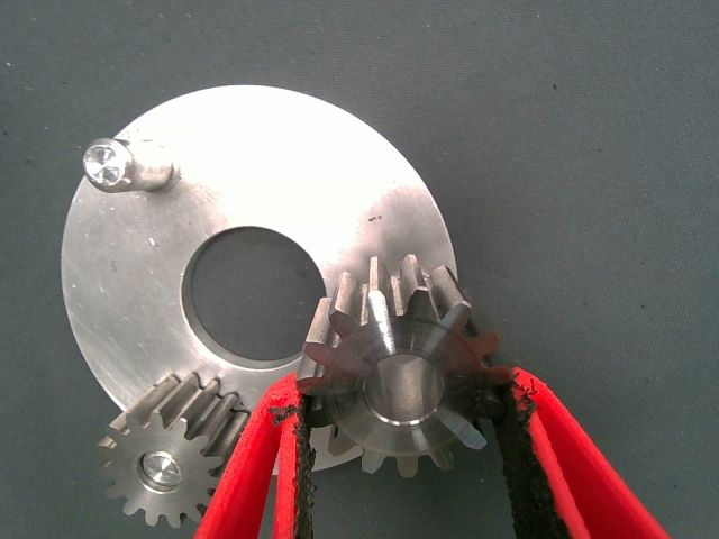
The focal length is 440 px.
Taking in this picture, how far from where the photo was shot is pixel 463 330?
0.268ft

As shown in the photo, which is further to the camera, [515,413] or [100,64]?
[100,64]

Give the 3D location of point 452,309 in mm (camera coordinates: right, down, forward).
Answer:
(16, 6, 80)

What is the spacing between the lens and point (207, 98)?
12.9 cm

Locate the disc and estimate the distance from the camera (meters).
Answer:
(135, 282), 0.143 meters

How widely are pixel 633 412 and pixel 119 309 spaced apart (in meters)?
0.181

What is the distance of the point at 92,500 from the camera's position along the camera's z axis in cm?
17.2

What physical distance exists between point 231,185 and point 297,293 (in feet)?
0.134

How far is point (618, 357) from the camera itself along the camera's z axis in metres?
0.147

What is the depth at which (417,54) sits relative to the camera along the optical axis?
130 mm

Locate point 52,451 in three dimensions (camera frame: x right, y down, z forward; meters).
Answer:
(-0.122, 0.068, 0.168)

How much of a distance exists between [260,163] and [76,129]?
6.4 cm

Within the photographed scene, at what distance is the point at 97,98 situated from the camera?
138 mm

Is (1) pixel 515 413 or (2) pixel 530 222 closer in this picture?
(1) pixel 515 413

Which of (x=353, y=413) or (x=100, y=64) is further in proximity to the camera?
(x=100, y=64)

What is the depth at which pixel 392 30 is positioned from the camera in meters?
0.129

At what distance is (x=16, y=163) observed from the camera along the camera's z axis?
0.471ft
